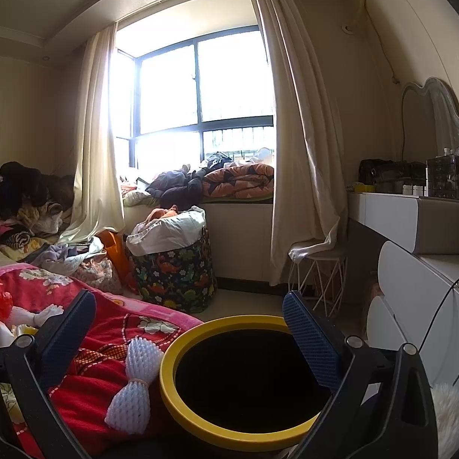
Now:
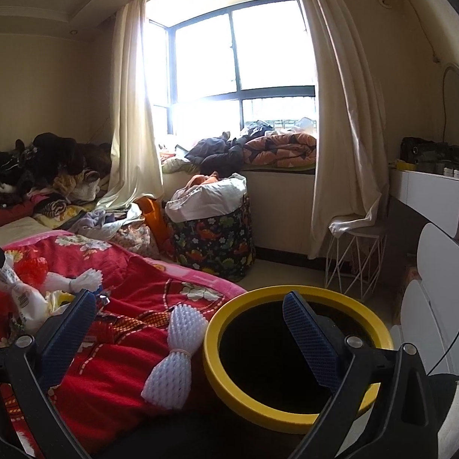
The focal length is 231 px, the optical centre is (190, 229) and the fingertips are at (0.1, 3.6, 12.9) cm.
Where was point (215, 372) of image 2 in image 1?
[172, 401]
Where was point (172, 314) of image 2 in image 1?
[129, 347]
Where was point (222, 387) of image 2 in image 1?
[180, 414]
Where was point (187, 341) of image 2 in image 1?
[143, 371]
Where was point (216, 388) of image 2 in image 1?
[175, 415]
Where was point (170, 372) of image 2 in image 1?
[128, 400]
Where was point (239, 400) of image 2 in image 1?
[199, 426]
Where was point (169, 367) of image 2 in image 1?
[127, 395]
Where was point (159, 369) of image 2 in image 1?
[119, 397]
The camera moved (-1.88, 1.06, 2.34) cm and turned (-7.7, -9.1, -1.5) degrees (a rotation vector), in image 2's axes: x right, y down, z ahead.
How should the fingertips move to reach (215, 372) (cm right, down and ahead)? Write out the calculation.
Same point in image 1: (172, 401)
Lens distortion: too large to triangulate
Estimated depth ~ 20.8 cm
Right of the camera ~ 2.6 cm
Down from the camera ~ 15.2 cm
From the fingertips = (right, down, depth) - fingertips = (2.6, 15.2, 20.8) - (0.1, 3.6, 12.9) = (2.5, 11.6, 7.9) cm
Between the fingers? no
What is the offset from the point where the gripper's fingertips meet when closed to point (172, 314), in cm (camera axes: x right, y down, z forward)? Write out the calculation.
Same point in image 1: (129, 347)
Lens distortion: too large to triangulate
Estimated depth ~ 30.4 cm
Right of the camera ~ -2.5 cm
Down from the camera ~ 11.9 cm
From the fingertips = (right, down, depth) - fingertips = (-2.5, 11.9, 30.4) - (0.1, 3.6, 12.9) = (-2.6, 8.3, 17.5) cm
Between the fingers? no
